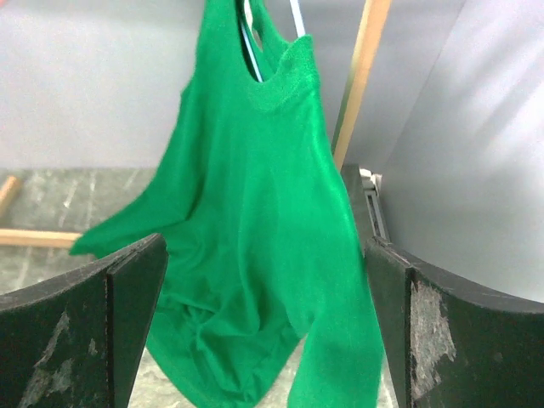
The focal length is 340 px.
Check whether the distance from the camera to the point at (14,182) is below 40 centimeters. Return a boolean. False
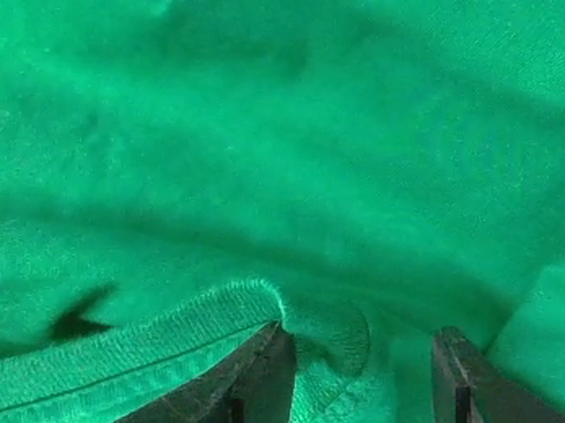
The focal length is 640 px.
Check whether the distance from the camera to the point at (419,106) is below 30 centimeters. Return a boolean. True
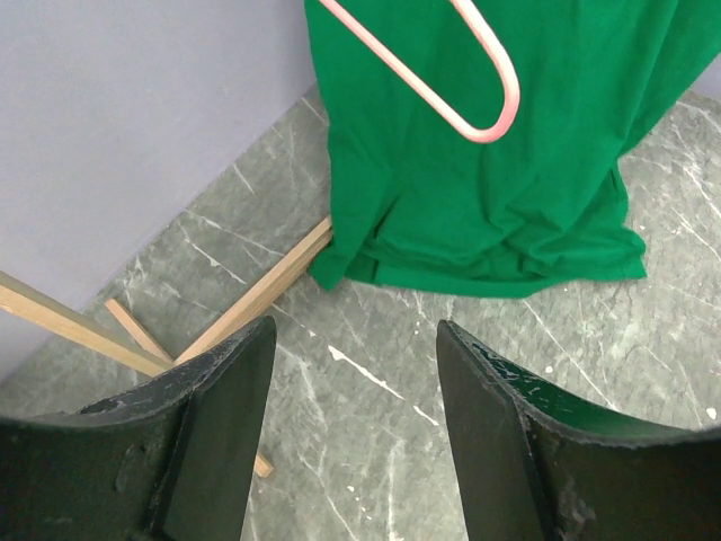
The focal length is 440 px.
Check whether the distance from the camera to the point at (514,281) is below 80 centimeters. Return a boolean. True
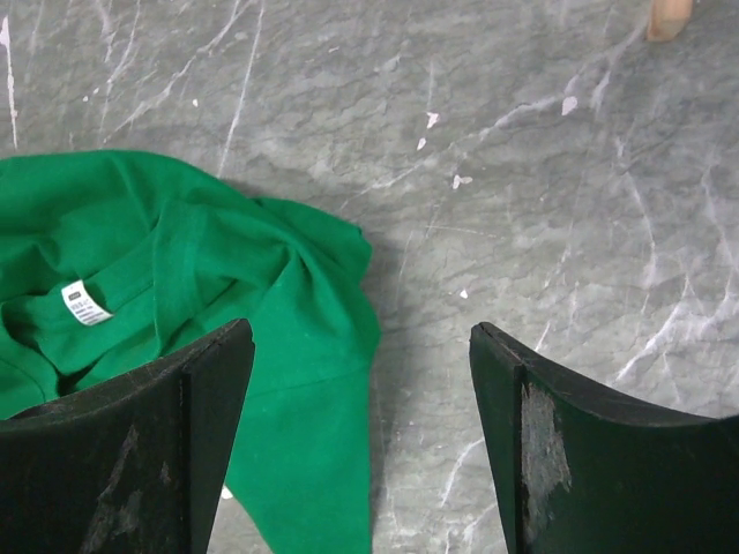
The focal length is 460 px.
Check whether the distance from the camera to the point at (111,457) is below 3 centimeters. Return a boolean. False
